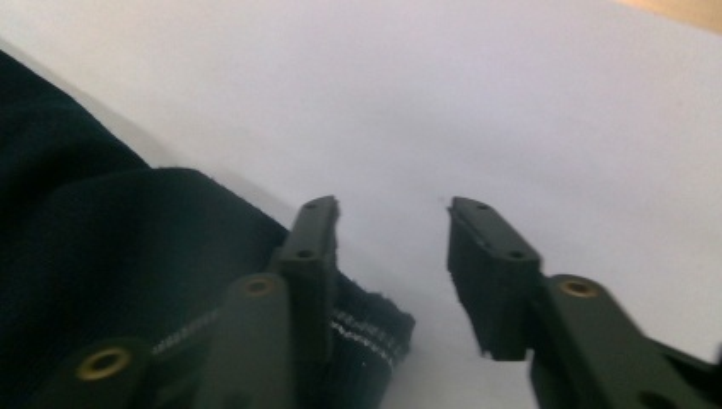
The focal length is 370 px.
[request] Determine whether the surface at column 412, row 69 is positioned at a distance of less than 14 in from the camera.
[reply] Yes
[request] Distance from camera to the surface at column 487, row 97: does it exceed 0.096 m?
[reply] Yes
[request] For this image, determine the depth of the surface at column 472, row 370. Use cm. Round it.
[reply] Approx. 13 cm
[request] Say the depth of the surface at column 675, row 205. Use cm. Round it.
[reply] Approx. 16 cm
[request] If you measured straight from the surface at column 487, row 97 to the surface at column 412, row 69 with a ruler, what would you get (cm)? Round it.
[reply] Approx. 4 cm
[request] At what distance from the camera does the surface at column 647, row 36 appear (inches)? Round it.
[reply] Approx. 9 in
